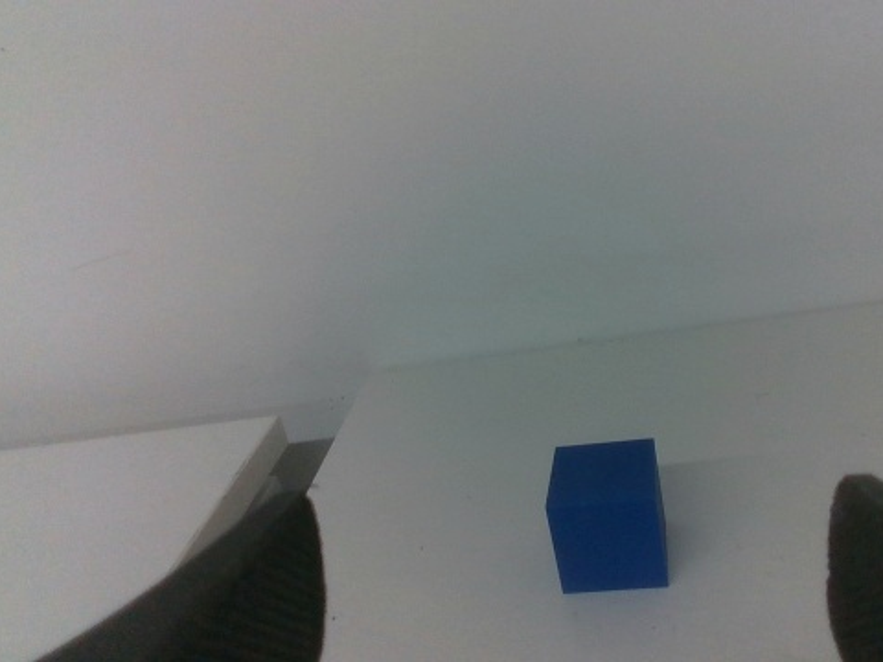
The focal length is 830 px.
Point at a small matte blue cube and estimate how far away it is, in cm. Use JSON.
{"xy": [607, 523], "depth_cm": 37.3}
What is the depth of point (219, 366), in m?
0.674
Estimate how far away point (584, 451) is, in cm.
41.2
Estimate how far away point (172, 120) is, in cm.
58.7
